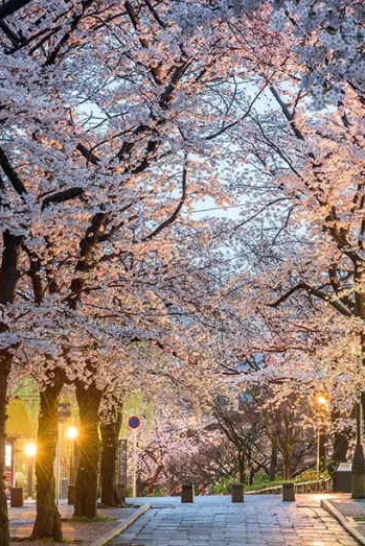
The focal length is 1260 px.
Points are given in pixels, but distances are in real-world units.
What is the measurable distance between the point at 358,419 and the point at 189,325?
15.0 m

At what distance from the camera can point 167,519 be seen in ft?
118

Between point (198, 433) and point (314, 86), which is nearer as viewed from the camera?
point (314, 86)

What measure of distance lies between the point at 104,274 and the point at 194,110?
20.3 feet

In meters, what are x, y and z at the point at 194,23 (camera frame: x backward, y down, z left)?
(-10.35, -2.05, -0.09)

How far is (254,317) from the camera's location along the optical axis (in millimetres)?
39047

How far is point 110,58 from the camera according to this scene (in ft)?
72.4

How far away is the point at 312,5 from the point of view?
9185 mm

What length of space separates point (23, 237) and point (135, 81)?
4.40 m

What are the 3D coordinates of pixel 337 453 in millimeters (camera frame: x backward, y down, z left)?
(-65740, 9457, -8089)

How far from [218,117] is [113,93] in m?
2.19

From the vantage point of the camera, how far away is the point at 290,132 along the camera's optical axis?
30.6 metres

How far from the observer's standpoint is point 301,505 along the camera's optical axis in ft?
137

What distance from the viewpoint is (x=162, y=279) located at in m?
29.5

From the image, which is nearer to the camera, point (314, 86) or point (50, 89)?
point (314, 86)

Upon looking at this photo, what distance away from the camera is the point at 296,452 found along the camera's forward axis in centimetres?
7329

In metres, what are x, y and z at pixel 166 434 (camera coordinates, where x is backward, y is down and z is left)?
(-73.32, 9.41, 0.91)

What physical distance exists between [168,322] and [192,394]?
10916 millimetres

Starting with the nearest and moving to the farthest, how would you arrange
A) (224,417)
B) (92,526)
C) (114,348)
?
1. (114,348)
2. (92,526)
3. (224,417)

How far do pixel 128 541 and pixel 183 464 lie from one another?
159 feet

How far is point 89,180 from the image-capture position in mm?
19486

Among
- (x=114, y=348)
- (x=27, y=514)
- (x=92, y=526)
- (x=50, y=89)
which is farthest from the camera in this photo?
(x=27, y=514)

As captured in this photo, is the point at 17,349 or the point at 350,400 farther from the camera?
the point at 350,400
